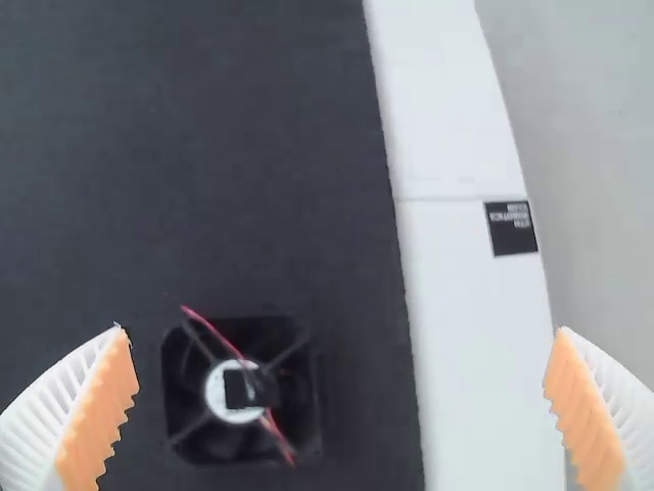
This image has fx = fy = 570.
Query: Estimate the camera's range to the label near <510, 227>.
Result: 45.0 centimetres
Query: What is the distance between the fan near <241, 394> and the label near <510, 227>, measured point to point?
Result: 26.2 centimetres
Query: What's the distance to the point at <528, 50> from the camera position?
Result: 51.1 centimetres
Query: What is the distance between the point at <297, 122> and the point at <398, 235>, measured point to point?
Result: 11.3 centimetres
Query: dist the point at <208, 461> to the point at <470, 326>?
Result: 21.8 centimetres
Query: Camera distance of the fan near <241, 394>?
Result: 31.5 centimetres
